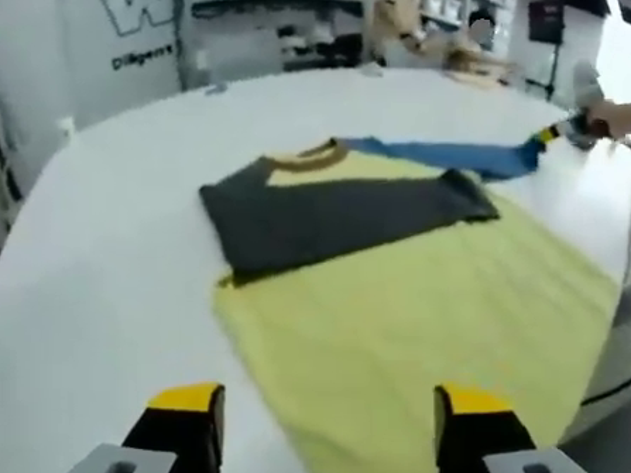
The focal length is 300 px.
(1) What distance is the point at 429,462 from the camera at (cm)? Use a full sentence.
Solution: The point at 429,462 is at a depth of 13 centimetres.
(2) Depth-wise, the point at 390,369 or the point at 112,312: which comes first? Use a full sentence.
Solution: In this photo, of the point at 390,369 and the point at 112,312, the one closer to the camera is the point at 390,369.
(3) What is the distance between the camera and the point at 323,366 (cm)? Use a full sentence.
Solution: In this image, the depth of the point at 323,366 is roughly 19 centimetres.
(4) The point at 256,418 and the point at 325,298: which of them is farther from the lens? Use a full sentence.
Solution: Of the point at 256,418 and the point at 325,298, the one farther from the camera is the point at 325,298.
